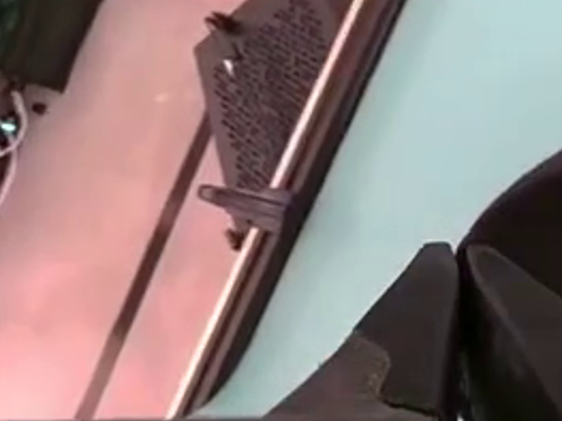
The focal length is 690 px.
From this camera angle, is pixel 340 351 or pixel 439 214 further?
pixel 439 214

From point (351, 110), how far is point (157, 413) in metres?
1.536

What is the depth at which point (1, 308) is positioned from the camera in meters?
2.486

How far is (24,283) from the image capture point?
2429 millimetres

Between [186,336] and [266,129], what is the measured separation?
1027mm

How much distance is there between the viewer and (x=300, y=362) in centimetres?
41.9

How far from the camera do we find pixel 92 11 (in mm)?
2547

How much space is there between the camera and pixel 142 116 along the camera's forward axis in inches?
86.31

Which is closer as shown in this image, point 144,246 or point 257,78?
point 257,78

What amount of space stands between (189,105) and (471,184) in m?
1.736

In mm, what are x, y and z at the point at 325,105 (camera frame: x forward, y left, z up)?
(447, -30, 68)

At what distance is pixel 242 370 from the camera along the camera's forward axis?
45.2 centimetres

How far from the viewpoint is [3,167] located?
2681 millimetres

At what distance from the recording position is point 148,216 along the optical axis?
2.050m

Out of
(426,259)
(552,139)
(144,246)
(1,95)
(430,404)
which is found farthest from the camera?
(1,95)

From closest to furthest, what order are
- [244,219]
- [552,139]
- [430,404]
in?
[430,404] → [552,139] → [244,219]

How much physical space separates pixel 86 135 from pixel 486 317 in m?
2.411

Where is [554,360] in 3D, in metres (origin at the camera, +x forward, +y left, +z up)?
(0.066, -0.027, -0.015)

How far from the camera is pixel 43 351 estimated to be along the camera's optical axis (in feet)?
7.387

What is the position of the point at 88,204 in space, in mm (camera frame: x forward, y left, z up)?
(2277, 583, 25)

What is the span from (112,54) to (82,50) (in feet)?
0.671

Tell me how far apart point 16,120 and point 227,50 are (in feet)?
6.185

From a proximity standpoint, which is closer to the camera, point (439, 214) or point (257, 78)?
point (439, 214)
